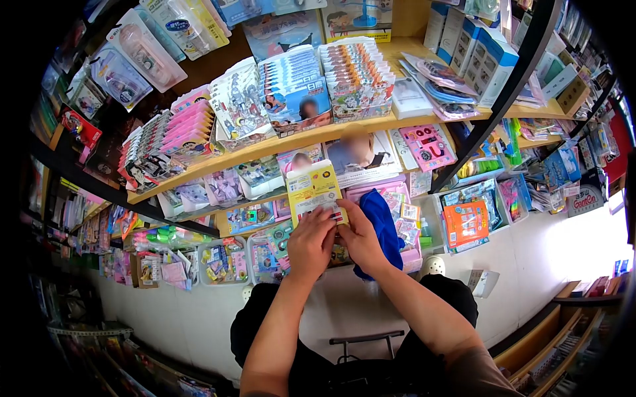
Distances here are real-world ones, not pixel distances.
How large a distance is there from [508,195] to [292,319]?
39.31 inches

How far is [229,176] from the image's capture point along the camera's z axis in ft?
1.510

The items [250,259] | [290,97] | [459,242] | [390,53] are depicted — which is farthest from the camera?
[250,259]

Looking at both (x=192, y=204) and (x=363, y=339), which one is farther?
(x=363, y=339)

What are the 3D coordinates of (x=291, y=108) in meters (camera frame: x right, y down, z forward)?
(-0.052, -0.122, 0.254)

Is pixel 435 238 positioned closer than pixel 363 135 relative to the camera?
No

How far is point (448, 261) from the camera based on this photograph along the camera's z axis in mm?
771

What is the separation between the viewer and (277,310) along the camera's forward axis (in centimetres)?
29.2

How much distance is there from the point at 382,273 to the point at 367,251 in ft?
0.144

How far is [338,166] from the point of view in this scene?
462 mm

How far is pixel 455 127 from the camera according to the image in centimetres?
50.0

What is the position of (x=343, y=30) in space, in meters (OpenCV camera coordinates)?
(0.030, -0.374, 0.335)

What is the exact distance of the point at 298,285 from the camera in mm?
308

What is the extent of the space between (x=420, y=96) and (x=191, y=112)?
374mm

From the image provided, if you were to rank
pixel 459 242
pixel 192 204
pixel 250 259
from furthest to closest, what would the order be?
pixel 250 259, pixel 459 242, pixel 192 204

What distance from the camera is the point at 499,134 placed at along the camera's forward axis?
16.99 inches

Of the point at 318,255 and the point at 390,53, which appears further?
the point at 390,53

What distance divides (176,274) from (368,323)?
0.935 meters

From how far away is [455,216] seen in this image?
661 mm

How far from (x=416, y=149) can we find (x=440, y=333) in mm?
424

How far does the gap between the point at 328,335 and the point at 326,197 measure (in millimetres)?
667

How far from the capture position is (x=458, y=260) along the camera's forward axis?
2.504 ft

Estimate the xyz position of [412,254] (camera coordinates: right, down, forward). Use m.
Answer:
(0.245, 0.163, 0.557)
